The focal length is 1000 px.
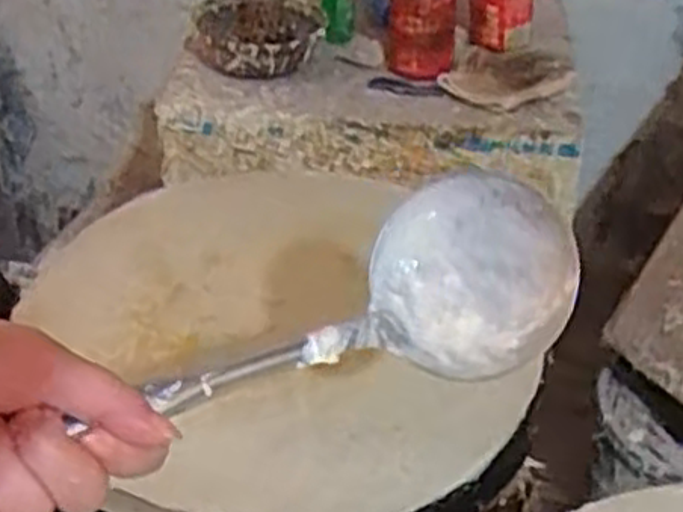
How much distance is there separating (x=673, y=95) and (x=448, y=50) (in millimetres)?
705

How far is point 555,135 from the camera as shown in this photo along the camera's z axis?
0.981 m

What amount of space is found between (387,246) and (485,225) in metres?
0.048

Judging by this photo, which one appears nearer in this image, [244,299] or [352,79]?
[244,299]

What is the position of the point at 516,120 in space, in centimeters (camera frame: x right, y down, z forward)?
(17.0, -13.3, 98.3)

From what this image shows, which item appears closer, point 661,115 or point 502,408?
point 502,408

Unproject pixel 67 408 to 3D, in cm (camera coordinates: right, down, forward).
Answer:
(-10.0, 5.6, 36.4)

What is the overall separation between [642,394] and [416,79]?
55.3cm

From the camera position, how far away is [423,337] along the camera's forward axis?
468 mm

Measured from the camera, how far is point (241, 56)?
3.370 feet

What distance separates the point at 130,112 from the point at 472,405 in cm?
131.2

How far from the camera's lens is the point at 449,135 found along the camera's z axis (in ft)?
3.247

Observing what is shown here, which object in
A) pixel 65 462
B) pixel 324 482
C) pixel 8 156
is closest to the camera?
pixel 65 462

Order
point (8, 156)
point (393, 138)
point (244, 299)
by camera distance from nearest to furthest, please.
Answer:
point (244, 299) → point (393, 138) → point (8, 156)

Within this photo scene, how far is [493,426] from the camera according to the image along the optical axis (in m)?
0.629

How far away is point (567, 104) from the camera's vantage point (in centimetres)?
100.3

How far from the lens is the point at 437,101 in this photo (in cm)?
101.4

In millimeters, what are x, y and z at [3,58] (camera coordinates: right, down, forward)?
(-602, -353, 1778)

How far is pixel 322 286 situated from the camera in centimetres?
76.3

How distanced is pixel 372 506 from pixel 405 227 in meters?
0.209

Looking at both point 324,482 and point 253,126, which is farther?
point 253,126

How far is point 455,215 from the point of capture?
469 millimetres

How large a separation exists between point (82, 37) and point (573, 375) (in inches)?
42.63
